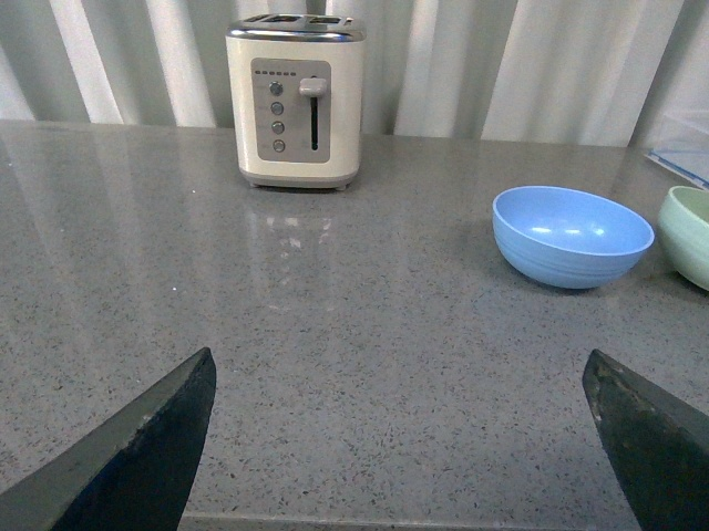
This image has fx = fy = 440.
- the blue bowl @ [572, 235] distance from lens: 438 mm
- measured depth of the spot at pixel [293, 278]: 395 mm
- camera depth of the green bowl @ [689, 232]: 365 mm
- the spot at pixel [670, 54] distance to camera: 719 mm
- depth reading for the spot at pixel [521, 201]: 440 mm
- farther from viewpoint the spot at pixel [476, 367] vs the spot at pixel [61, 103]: The spot at pixel [61, 103]
